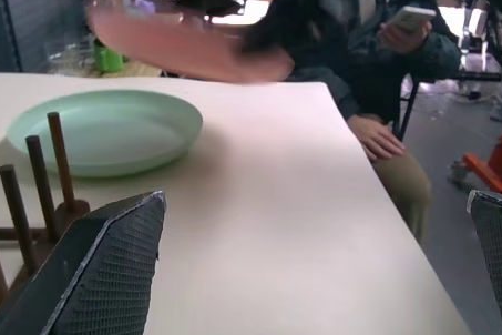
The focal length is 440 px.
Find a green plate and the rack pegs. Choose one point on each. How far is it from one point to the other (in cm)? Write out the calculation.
Green plate: pixel (105, 130), depth ≈ 50.7 cm
Rack pegs: pixel (20, 213), depth ≈ 26.2 cm
Gap across the image ≈ 8.4 cm
Depth gap = 50.7 − 26.2 = 24.5 cm
Distance = √(gap across the image² + depth gap²) = √(8.4² + 24.5²) = 25.9 cm
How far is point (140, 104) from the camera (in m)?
0.570
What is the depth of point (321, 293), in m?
0.304
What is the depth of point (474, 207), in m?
0.097
